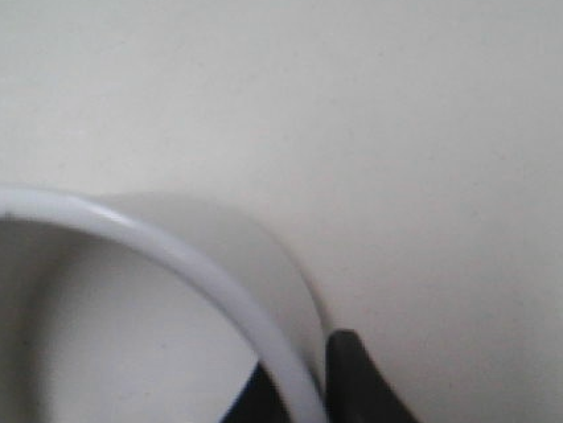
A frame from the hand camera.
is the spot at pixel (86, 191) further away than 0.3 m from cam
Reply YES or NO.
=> NO.
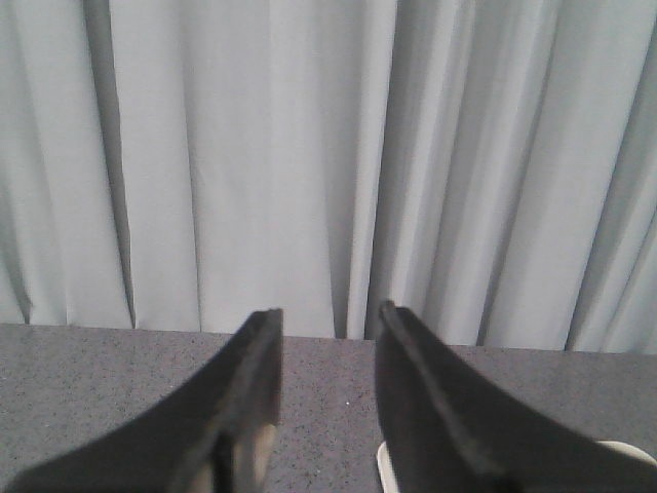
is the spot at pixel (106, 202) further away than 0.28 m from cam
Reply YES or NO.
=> YES.
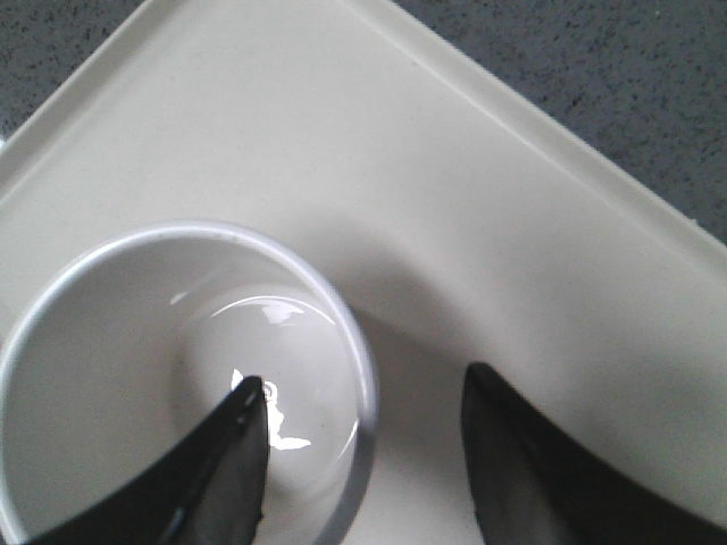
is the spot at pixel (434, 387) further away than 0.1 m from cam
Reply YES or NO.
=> YES.
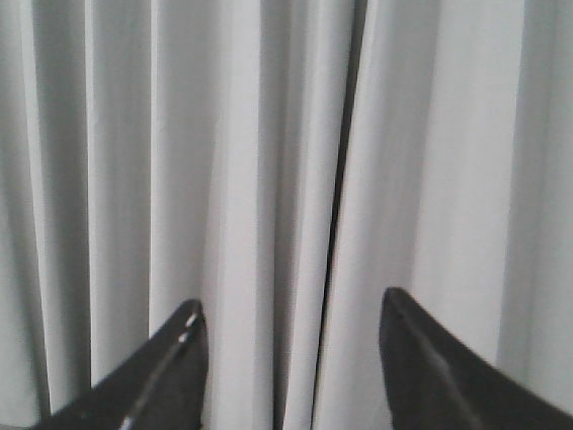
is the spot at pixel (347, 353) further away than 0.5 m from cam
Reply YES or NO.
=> YES.
